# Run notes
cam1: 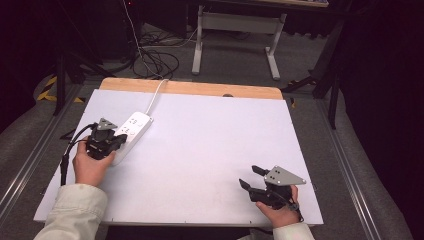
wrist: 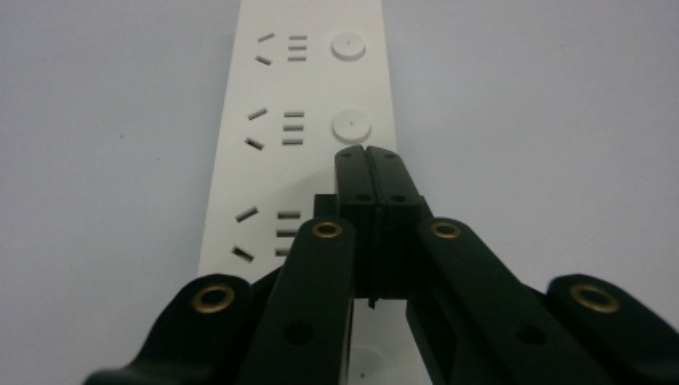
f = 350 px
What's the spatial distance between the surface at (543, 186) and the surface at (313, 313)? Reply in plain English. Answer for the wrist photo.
The distance is about 14.5 cm.
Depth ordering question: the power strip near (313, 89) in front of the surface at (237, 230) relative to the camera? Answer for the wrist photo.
no
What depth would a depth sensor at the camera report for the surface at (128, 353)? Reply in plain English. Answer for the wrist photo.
Estimated at 12.8 cm.
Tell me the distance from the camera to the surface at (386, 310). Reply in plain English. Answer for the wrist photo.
Looks like 9.0 cm.
